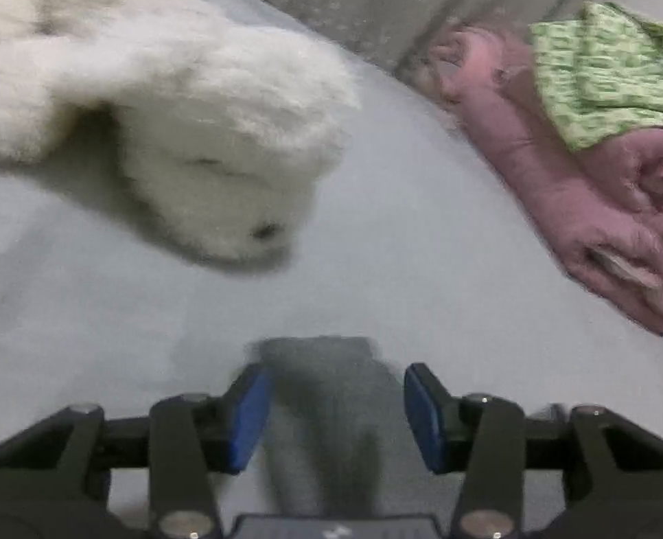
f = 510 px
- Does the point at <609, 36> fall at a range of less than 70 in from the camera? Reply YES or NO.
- YES
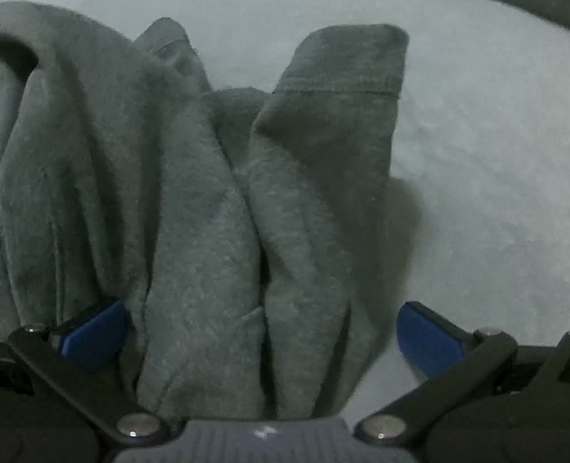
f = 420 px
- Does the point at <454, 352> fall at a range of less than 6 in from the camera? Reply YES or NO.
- YES
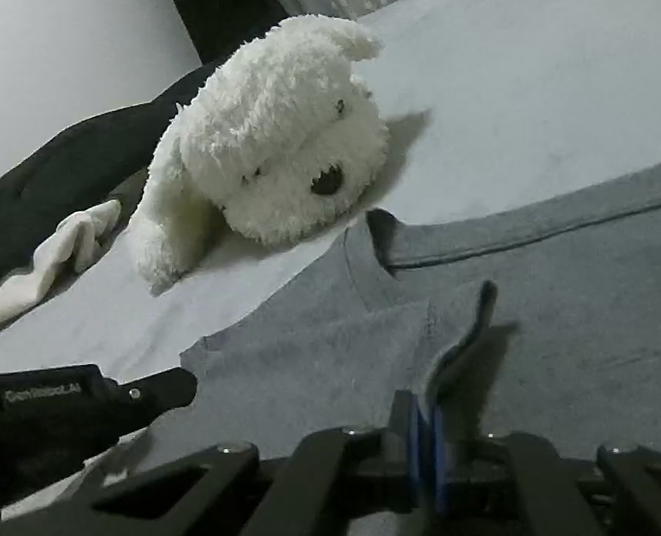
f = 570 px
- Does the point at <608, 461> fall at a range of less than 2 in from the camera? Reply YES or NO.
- NO
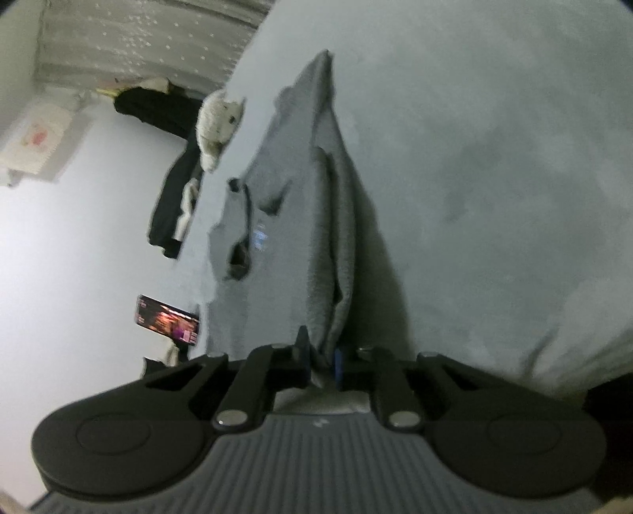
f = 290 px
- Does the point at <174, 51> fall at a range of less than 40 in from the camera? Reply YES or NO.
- NO
